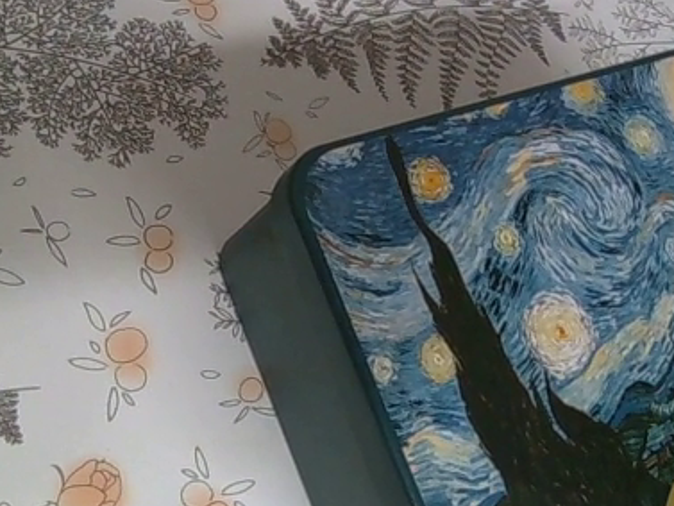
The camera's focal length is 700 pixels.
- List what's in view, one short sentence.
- A dark box-like object with a Starry Night style picture on it, on a white surface printed with plants and orange fruit.
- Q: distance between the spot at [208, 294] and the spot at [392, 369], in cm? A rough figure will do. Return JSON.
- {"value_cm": 9}
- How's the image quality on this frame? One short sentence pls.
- It's a bit soft and grainy with dim, uneven lighting, but still readable.
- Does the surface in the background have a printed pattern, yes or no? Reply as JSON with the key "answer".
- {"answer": "yes"}
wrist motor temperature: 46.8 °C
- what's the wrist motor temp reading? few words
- 46.8 °C
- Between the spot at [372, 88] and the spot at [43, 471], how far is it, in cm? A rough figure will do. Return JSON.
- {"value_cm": 18}
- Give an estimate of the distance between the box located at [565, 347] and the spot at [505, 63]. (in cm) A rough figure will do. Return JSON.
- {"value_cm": 17}
